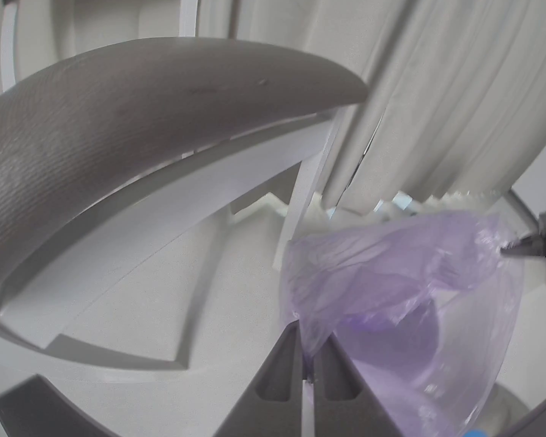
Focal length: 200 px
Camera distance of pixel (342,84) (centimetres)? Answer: 13.4 centimetres
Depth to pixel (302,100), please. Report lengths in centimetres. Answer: 10.5 centimetres
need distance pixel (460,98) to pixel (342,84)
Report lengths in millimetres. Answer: 723 millimetres
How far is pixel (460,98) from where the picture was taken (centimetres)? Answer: 42.5 centimetres
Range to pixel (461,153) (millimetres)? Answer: 593 millimetres
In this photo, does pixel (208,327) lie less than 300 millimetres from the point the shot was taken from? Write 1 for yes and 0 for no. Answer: 0
